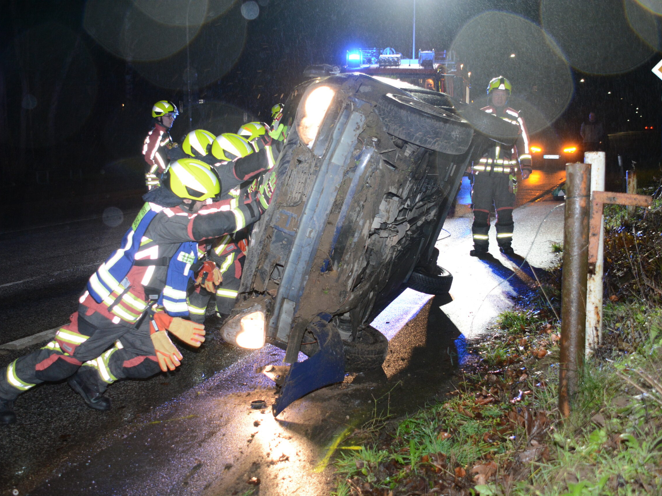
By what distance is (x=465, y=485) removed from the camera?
222cm

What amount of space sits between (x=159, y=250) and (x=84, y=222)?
778 cm

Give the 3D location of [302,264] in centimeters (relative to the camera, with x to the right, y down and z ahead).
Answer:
(-16, 9, 308)

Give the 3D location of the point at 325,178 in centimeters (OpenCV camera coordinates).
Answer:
(-3, -39, 305)

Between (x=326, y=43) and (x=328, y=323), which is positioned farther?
(x=326, y=43)

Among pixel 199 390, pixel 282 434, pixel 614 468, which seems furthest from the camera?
pixel 199 390

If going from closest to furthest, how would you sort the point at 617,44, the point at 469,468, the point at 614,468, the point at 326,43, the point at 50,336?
the point at 614,468
the point at 469,468
the point at 50,336
the point at 326,43
the point at 617,44

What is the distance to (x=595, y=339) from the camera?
2.49 meters

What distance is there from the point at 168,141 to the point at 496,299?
469cm

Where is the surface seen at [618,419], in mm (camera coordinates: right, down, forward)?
(1137, 679, 2135)

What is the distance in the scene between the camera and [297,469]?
8.46 ft

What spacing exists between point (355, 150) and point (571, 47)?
5094 centimetres

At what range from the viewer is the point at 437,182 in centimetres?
374

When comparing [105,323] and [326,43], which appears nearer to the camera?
[105,323]

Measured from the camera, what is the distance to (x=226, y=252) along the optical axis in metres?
4.53

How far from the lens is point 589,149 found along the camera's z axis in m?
11.9

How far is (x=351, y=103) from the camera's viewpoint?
3.10 meters

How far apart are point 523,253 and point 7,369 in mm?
5450

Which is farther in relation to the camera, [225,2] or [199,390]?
[225,2]

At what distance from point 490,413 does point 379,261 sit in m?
1.12

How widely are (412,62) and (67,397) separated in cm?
774

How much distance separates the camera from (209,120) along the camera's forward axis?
24.7 metres

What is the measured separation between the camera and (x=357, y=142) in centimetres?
308
